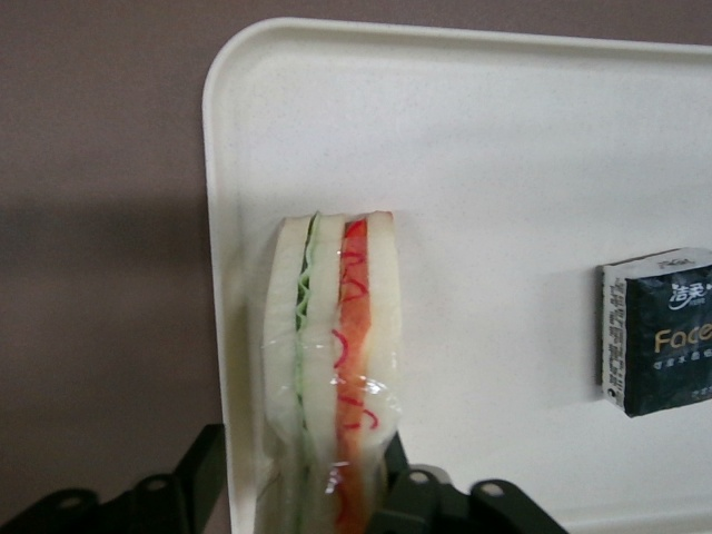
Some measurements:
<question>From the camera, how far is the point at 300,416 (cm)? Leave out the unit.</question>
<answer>13.1</answer>
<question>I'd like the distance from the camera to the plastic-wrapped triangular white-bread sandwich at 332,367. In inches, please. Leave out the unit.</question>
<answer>5.3</answer>
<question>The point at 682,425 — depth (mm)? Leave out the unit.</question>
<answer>246</answer>
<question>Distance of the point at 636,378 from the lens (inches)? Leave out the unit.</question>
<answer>7.8</answer>
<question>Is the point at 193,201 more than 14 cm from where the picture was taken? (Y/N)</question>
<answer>Y.</answer>
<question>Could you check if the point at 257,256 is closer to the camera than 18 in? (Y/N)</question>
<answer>Y.</answer>
